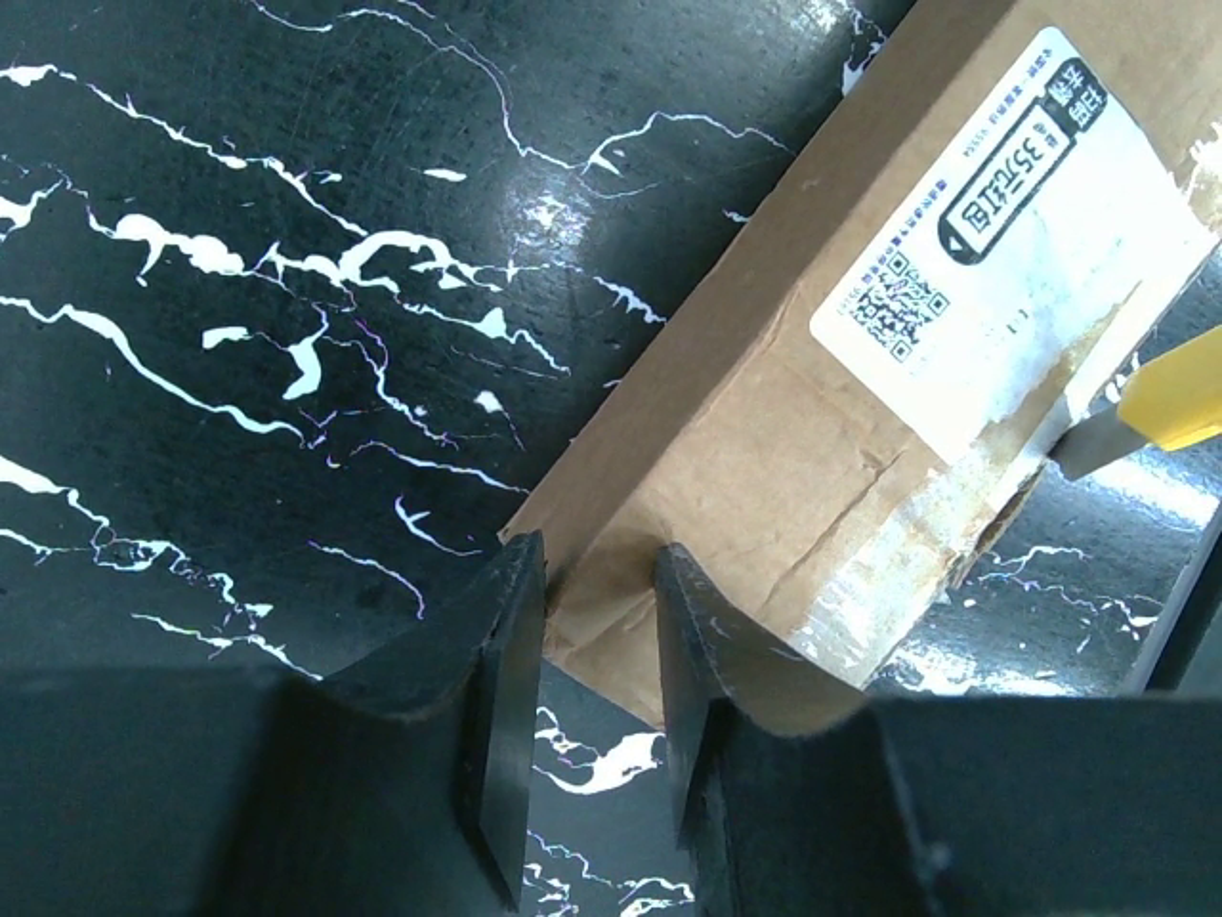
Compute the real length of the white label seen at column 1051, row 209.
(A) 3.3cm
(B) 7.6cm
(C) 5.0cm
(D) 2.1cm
B
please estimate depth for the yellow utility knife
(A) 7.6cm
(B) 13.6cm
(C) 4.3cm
B
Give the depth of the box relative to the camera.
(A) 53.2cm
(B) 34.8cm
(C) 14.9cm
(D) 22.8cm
C
